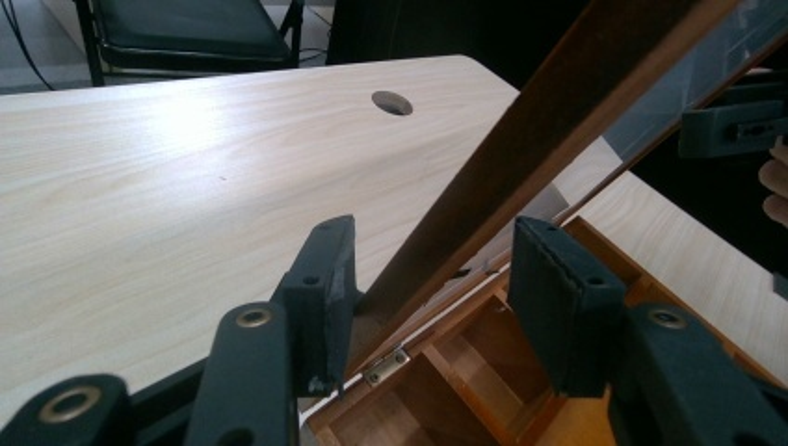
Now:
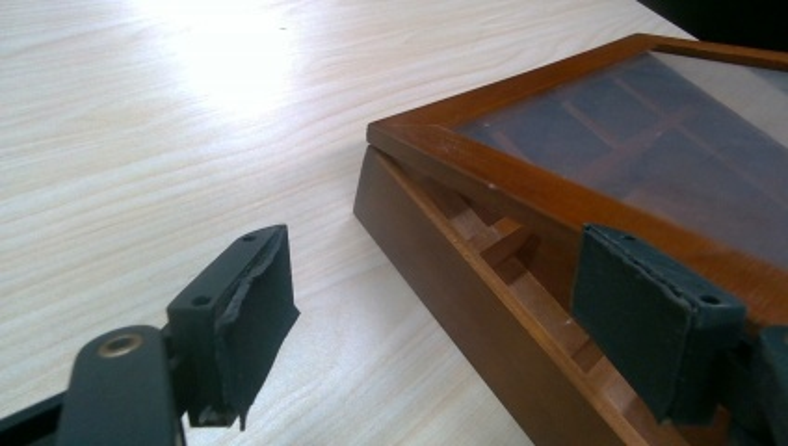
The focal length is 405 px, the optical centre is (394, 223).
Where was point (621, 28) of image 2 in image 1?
hidden
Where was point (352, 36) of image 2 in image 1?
[296, 182]
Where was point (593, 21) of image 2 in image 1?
hidden
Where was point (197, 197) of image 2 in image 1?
hidden
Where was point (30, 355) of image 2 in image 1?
out of view
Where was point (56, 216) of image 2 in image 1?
out of view
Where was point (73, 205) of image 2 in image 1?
out of view
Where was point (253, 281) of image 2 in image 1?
on the gripper
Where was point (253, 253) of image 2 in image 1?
on the gripper
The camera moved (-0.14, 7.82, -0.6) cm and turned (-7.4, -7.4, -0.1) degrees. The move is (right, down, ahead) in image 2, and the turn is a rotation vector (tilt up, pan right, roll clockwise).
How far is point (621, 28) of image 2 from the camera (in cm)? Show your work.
In image 1: hidden, so can't triangulate
Estimated depth ≈ 45.9 cm
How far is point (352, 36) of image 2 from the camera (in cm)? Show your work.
In image 1: (296, 182)
Lens distortion: small
Without the rotation = (296, 182) rotated by (7.4, 7.4, 0.1) degrees = (349, 130)
Parallax in y = 130 - 36 = 94 px
Pixels from centre = 130 - 223 = -93 px
Depth = (focal length · move down - pixels from centre · move ahead) / parallax = (405 · 7.82 - (-93) · (-0.6)) / 94 = (3167.1 - 55.8) / 94 = 3111.3 / 94 = 33.1 cm
